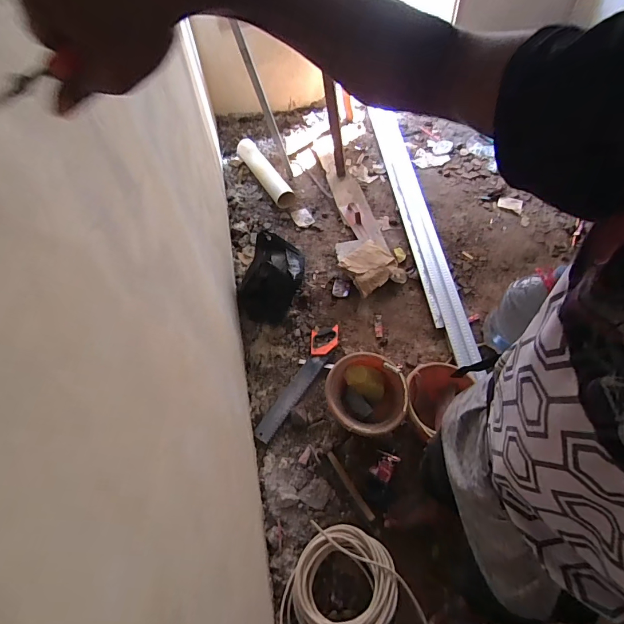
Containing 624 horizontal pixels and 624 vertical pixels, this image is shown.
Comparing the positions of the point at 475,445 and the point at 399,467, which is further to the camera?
the point at 399,467

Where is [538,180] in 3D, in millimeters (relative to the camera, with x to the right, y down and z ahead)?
(179, -104, 308)

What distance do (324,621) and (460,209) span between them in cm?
185.1

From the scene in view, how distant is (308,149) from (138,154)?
6.295 ft

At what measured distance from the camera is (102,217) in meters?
0.51

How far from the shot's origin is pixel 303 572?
1.13 m

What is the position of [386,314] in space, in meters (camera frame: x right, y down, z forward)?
(0.333, 0.009, 1.740)

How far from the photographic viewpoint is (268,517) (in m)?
1.28

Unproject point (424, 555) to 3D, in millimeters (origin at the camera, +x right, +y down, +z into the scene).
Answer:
(343, 742, 1193)

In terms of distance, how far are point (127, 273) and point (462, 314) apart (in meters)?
1.46

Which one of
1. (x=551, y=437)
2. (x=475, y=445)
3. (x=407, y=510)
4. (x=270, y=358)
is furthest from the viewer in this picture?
(x=270, y=358)

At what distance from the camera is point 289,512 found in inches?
51.02

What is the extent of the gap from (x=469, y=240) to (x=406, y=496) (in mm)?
1263

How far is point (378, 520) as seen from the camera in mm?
1275

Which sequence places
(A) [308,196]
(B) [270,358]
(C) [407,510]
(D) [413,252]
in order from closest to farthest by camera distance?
(C) [407,510] → (B) [270,358] → (D) [413,252] → (A) [308,196]

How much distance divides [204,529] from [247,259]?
4.716 feet

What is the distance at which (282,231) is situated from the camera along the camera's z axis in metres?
2.09

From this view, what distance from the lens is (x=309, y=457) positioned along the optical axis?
140.9 cm

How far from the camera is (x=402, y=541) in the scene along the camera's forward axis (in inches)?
48.38

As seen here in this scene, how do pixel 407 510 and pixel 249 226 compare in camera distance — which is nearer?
pixel 407 510

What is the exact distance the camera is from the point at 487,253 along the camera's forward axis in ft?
6.25

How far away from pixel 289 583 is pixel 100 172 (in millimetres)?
1226

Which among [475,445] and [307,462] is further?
[307,462]
